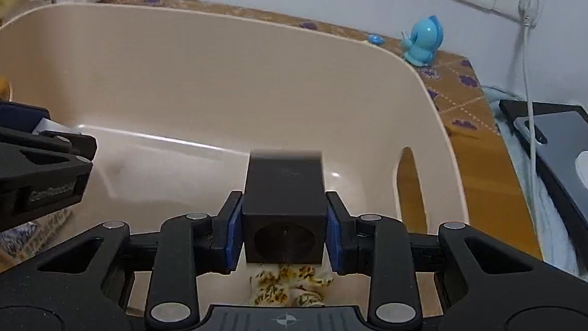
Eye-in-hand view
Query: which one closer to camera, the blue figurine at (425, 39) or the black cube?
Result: The black cube sits closer.
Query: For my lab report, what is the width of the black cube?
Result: About 2.9 centimetres across.
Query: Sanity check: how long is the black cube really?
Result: I'd put the black cube at 4.2 centimetres.
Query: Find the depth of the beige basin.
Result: Maybe 29.9 centimetres.
